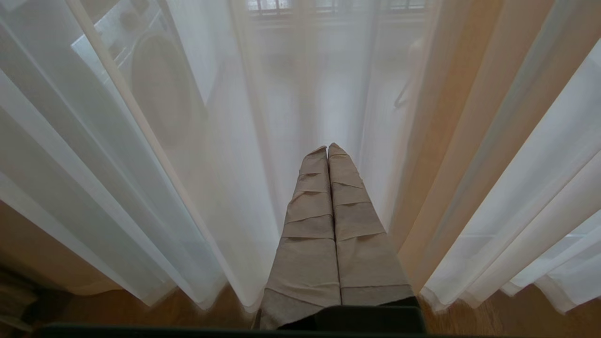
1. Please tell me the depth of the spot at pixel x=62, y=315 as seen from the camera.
115.7cm
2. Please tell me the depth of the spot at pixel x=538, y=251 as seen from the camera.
77.4cm
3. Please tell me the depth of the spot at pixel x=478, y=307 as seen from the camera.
106.2cm
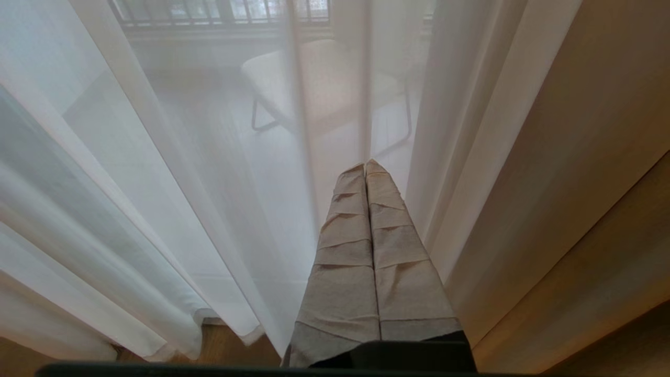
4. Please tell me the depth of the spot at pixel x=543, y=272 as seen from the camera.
49.1cm
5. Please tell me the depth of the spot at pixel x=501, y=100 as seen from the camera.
37.8cm
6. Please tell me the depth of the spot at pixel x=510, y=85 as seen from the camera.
36.1cm
